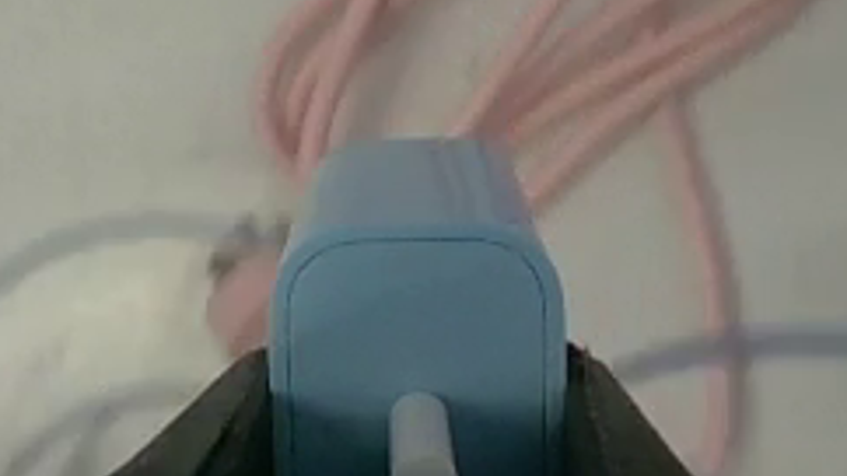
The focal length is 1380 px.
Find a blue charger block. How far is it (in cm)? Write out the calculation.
Location: (418, 285)
Edges: (271, 390), (565, 390)
Apparent span = 565 - 271 = 294 px
Real span ≈ 2.7 cm
Depth = focal length * real span / apparent span = 1380 * 2.7 / 294 = 12.7 cm
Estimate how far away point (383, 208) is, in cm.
13.1
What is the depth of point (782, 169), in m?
0.368
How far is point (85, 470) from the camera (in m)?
0.382
